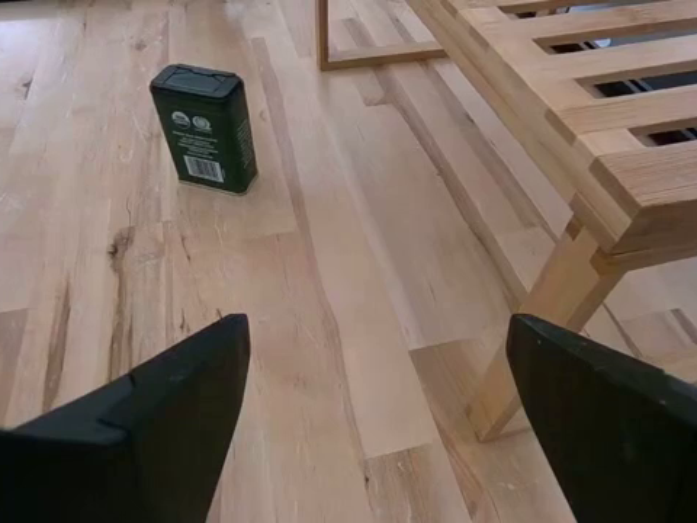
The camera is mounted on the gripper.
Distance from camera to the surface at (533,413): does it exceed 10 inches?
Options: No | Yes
No
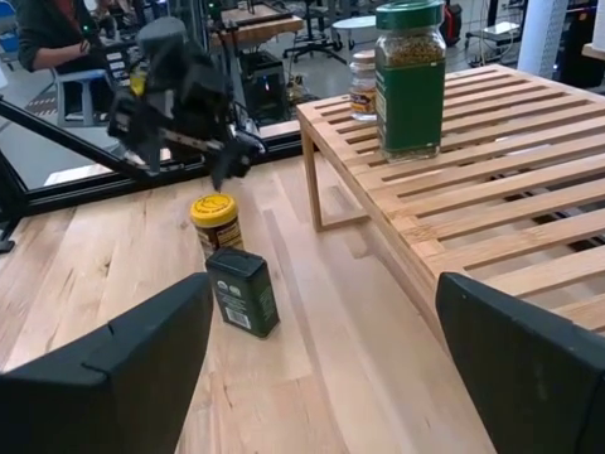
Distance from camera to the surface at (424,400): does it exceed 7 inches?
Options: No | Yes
Yes
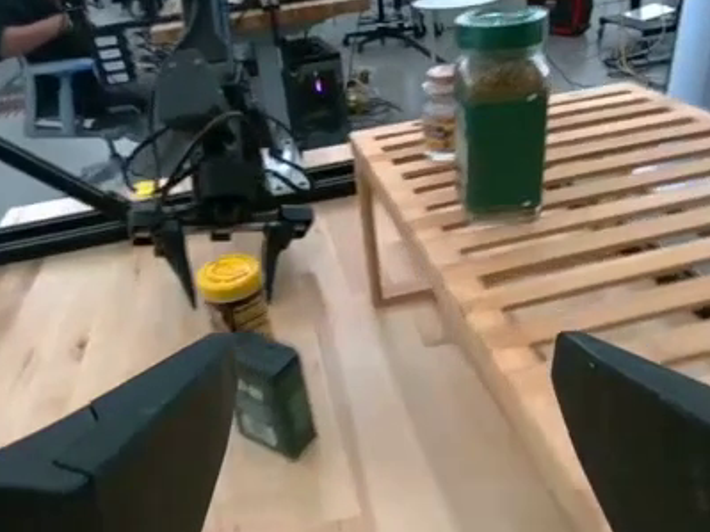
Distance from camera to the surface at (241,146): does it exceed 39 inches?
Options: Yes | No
No
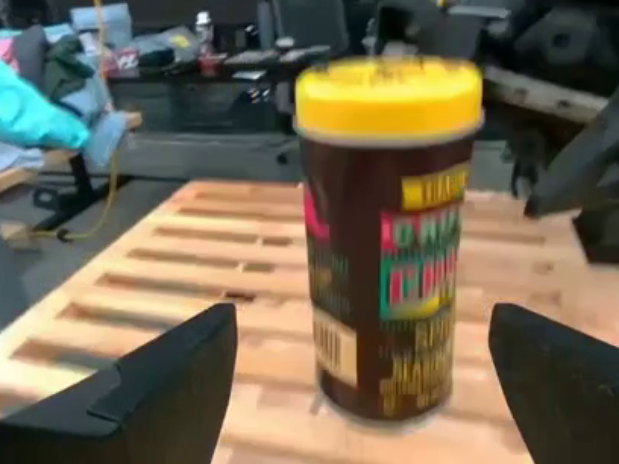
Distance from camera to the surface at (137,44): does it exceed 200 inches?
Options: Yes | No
No
